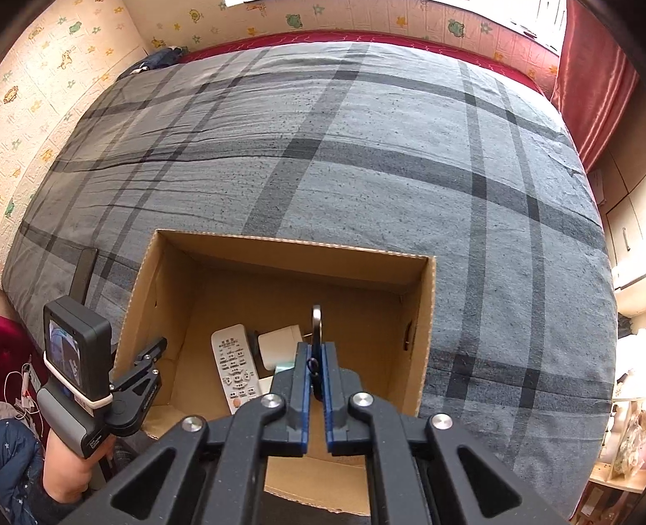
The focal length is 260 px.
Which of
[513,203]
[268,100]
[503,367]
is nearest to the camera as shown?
[503,367]

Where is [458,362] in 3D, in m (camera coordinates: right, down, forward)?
(0.165, 0.117, 0.264)

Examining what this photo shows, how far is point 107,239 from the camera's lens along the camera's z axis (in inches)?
15.98

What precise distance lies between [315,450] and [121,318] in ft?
1.215

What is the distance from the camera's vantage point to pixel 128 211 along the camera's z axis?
0.429 meters

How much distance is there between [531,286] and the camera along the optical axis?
0.283 m

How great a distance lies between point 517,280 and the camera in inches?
11.47

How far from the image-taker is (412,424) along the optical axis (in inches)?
2.52

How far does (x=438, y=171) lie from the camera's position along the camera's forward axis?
37.6 centimetres

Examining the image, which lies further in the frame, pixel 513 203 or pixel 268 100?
pixel 268 100

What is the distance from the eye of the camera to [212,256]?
0.952 feet

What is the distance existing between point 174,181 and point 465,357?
1.914ft

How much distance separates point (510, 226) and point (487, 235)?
57 millimetres

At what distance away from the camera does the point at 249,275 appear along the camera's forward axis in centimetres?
33.5

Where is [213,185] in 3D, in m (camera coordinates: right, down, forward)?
(-0.194, -0.140, 0.418)

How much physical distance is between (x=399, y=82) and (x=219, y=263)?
566 mm

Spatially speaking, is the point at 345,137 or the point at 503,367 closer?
the point at 503,367
